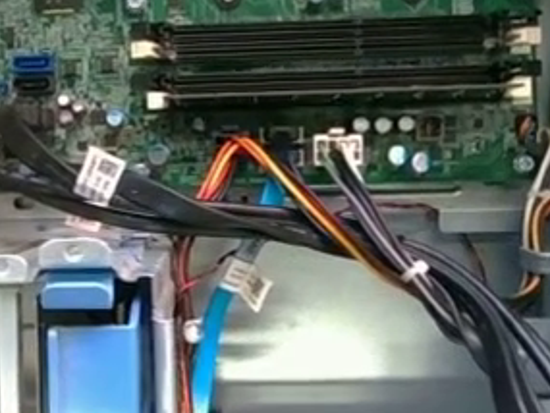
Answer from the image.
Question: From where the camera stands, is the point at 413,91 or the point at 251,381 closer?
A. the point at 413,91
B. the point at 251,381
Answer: A

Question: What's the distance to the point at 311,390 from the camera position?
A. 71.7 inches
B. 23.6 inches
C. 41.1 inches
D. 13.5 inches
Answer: D

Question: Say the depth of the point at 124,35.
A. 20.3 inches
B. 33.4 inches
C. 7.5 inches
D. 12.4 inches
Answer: D

